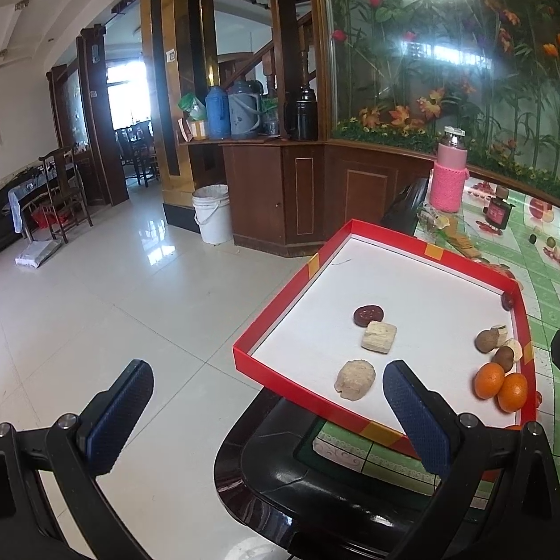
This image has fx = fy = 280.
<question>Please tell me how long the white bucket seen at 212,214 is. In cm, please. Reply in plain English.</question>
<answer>In real life, the white bucket seen at 212,214 is about 44.0 cm long.</answer>
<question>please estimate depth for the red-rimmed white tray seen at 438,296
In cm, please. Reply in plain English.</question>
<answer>The red-rimmed white tray seen at 438,296 has a depth from the camera of 27.4 cm.</answer>
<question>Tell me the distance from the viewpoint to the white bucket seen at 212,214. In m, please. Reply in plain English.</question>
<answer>The depth of the white bucket seen at 212,214 is 1.840 m.</answer>
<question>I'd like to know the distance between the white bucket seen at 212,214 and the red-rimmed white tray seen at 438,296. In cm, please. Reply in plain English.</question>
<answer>A string stretched from the white bucket seen at 212,214 to the red-rimmed white tray seen at 438,296 would measure 173.9 cm.</answer>
